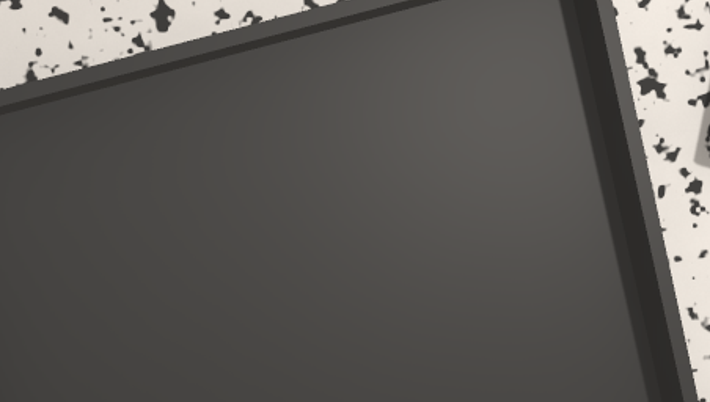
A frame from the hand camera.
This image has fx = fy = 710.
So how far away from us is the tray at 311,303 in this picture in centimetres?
28.0 centimeters.

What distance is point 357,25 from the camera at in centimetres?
27.9 centimeters.

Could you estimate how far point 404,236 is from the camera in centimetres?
28.4 centimeters.

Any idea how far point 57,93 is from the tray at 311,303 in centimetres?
12.5 centimeters.

